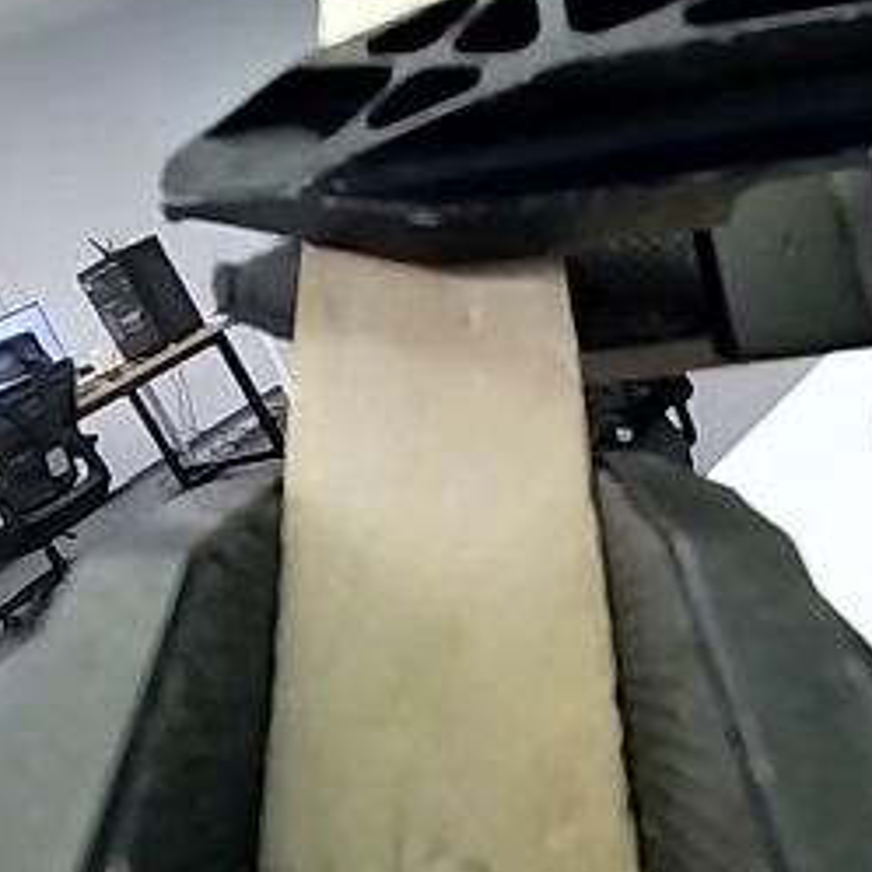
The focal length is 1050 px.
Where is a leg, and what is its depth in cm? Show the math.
Location: (432, 744)
Edge pixels: (271, 742), (621, 742)
Span in the image = 621 - 271 = 350 px
Actual span ≈ 2.6 cm
Distance from the camera = focal length × actual span / span in the image = 1050 × 2.6 / 350 = 7.8 cm
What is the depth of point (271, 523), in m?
0.086
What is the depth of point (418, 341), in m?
0.092
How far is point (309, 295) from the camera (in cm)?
9.7
